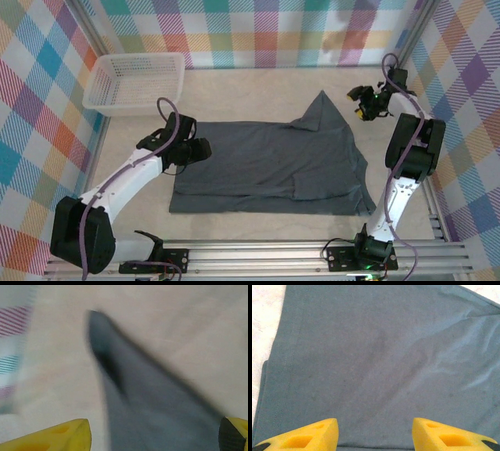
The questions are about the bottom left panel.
<question>Quick one: lateral offset from the jaws to the shirt at (143, 407)?</question>
<answer>Left: 1.0 cm</answer>
<question>How far must the jaws travel forward to reach the level of the shirt at (143, 407)?</question>
<answer>8.8 cm</answer>
